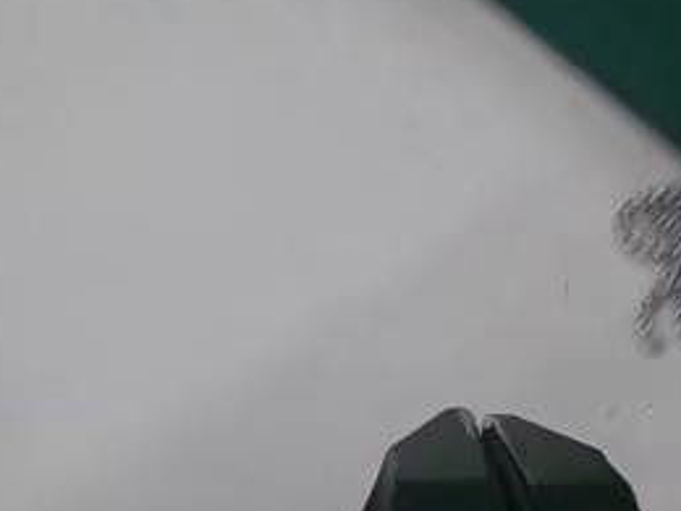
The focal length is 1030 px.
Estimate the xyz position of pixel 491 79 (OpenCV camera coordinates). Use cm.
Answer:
(3.0, -3.4, 20.6)

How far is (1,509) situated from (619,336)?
108mm

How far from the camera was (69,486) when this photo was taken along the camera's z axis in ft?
0.557

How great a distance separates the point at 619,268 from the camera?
182mm

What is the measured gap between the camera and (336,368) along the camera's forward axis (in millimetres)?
177

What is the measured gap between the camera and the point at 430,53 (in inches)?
8.28

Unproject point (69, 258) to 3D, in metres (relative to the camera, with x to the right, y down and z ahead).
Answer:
(-0.050, 0.001, 0.192)

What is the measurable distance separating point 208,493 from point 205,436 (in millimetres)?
10

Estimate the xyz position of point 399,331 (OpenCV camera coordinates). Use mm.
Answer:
(10, 14, 180)

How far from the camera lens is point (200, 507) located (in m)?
0.166

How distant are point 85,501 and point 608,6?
0.125 metres

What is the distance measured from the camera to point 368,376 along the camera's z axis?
17.6 cm

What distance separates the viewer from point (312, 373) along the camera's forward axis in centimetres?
17.7

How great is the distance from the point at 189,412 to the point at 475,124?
0.256 ft

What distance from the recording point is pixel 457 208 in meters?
0.191

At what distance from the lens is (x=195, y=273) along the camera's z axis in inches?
7.42
